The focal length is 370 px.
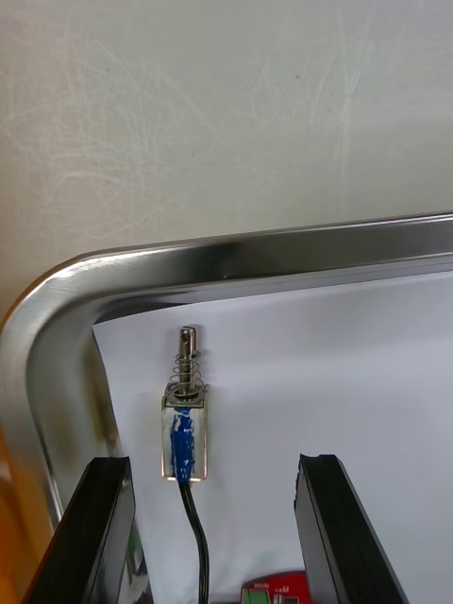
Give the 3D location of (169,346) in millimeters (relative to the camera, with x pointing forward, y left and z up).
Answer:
(129, 17, -19)

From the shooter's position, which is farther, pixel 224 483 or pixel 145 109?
pixel 224 483

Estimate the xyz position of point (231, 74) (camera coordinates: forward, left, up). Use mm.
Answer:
(115, -4, 68)

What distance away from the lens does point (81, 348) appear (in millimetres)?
118

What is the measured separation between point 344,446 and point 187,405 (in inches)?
2.59

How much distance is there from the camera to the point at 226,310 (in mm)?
128

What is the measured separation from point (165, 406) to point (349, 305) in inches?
2.84

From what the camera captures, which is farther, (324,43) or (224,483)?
(224,483)

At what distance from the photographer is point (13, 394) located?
0.10 meters

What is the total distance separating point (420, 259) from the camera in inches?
3.93

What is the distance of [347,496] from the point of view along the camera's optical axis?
0.08 m

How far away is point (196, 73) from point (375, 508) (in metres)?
0.17

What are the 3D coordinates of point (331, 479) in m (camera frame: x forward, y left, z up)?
(0.089, -0.028, -0.045)

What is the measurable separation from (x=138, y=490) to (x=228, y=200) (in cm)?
11.2

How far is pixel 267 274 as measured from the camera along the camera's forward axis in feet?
0.32

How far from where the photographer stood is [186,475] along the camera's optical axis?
0.409 ft

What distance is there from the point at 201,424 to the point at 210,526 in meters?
0.05

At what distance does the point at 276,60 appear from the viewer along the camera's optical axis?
11.5 cm

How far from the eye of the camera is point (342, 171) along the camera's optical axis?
123 millimetres

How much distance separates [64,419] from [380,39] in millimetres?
154

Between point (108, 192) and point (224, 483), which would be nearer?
point (108, 192)
